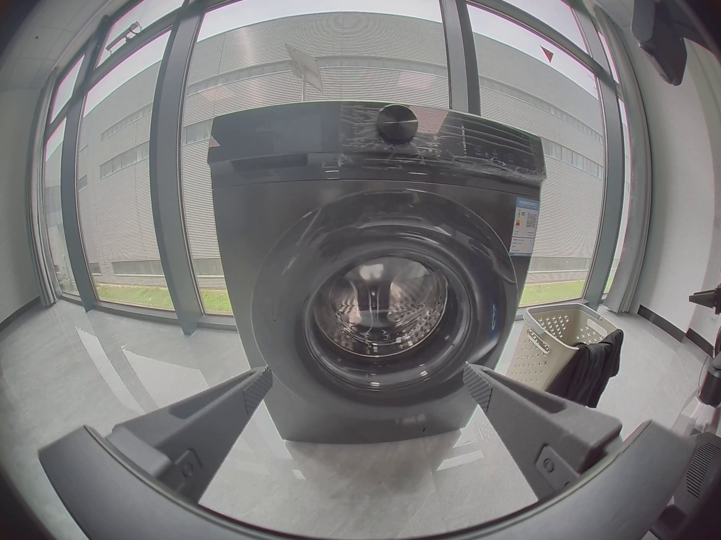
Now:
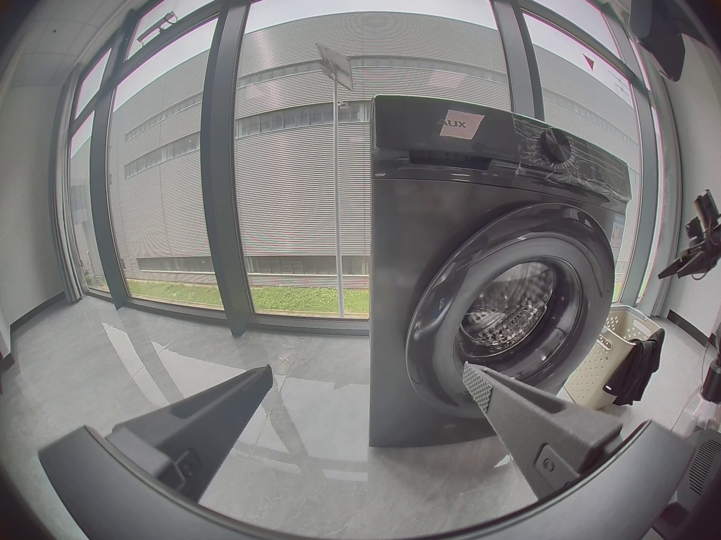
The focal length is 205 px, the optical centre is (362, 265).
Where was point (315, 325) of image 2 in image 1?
hidden
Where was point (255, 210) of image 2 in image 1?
[199, 214]
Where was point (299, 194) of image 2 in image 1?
hidden
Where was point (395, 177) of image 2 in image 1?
[228, 186]
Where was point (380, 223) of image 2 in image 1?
[221, 227]
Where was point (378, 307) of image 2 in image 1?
[235, 302]
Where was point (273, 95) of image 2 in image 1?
[216, 103]
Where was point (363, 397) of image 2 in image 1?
hidden
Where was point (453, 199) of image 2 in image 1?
[277, 199]
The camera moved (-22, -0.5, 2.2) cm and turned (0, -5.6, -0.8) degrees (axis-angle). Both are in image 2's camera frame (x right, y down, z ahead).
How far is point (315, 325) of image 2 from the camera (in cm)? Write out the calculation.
Match in image 1: hidden, so can't triangulate
Estimated depth: about 106.3 cm
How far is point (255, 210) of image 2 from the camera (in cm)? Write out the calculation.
Match in image 1: (199, 214)
Lens distortion: too large to triangulate
Estimated depth: about 94.2 cm
